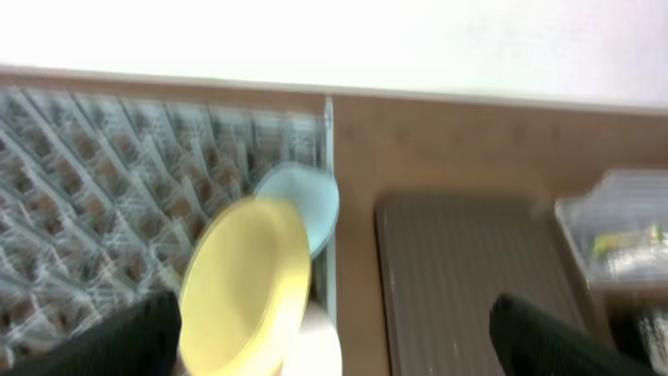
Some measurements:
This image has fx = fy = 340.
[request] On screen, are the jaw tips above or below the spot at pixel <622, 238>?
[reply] Below.
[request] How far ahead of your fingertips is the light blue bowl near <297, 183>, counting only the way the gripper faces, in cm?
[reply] Around 25.6 centimetres.
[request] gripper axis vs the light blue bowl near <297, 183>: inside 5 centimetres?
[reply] No.
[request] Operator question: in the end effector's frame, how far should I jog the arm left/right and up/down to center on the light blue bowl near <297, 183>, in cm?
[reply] 4.1 centimetres left, then 8.2 centimetres down.
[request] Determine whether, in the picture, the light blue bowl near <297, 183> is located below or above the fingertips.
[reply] Above.
